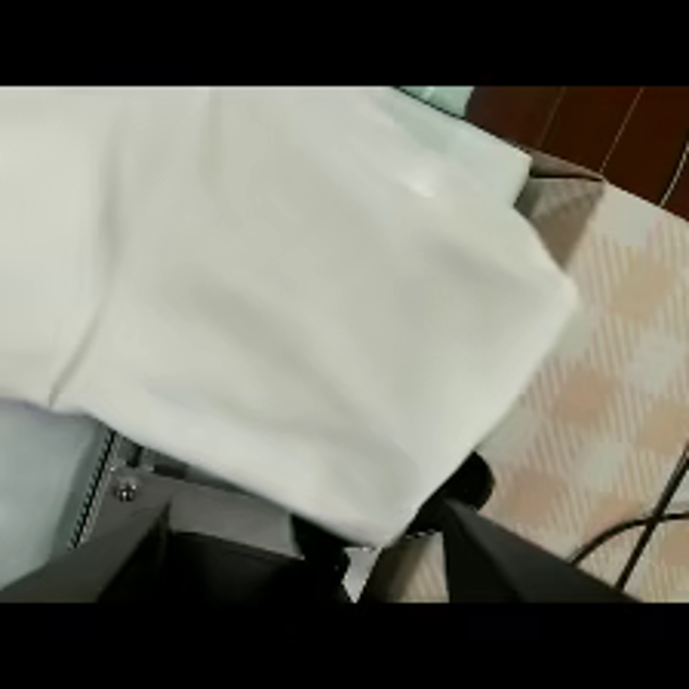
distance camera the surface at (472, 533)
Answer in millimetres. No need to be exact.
170
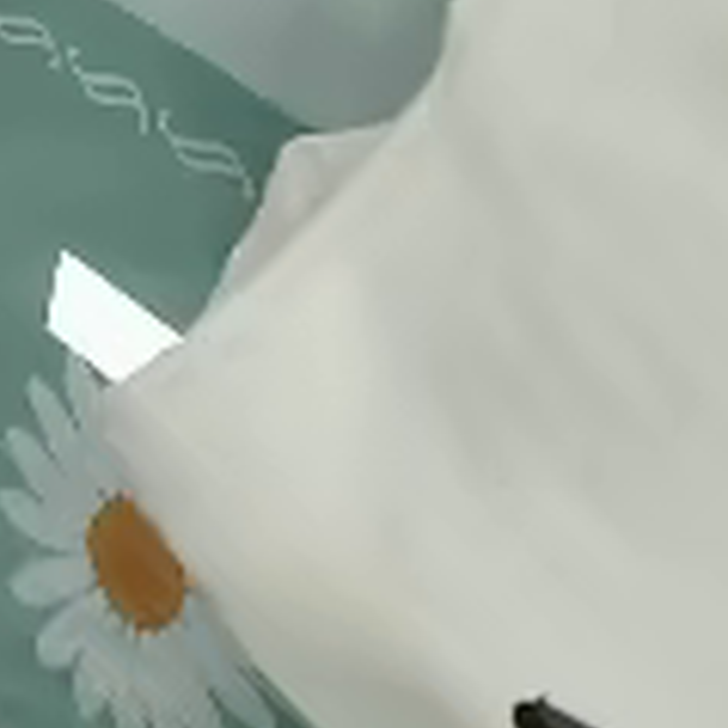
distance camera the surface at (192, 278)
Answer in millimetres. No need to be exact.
366
